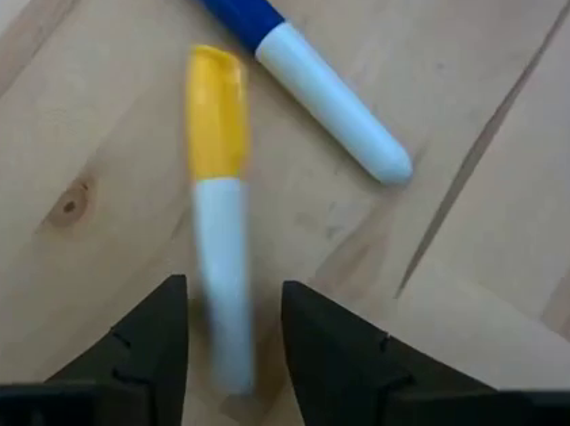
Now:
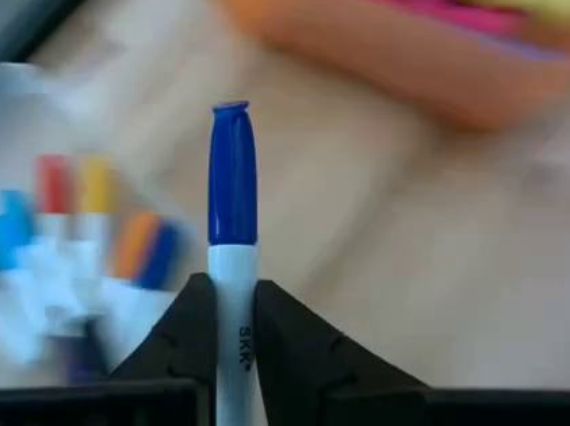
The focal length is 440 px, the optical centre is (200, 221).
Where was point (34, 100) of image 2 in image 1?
out of view
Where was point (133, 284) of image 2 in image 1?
out of view
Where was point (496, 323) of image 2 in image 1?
[310, 19]
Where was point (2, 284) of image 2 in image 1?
out of view
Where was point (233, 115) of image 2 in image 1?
moved
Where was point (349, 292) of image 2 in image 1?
[101, 0]
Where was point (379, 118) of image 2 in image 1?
out of view
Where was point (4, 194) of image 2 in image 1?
out of view
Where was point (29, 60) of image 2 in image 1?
out of view
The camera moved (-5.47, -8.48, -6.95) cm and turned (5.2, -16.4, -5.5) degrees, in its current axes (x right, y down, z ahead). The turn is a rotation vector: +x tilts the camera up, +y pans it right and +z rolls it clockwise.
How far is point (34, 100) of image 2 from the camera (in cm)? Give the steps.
In image 1: out of view, so can't triangulate
Depth by eye ≈ 27.7 cm
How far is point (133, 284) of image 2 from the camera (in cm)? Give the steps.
In image 1: out of view, so can't triangulate
Depth by eye ≈ 22.5 cm
